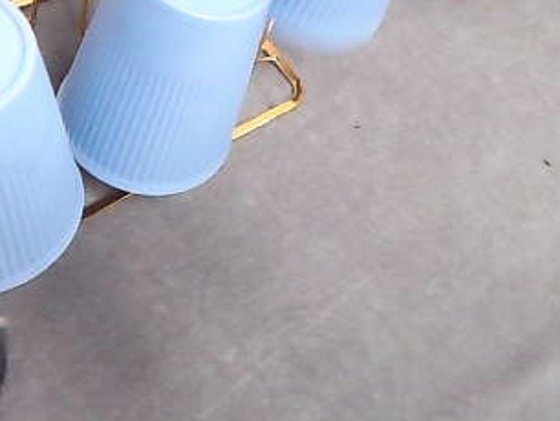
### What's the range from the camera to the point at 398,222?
46.6 cm

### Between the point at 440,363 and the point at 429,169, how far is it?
11.8 cm

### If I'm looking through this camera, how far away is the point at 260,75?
48.7 cm

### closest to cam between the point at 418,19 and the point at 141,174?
the point at 141,174

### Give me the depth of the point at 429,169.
49.1 cm

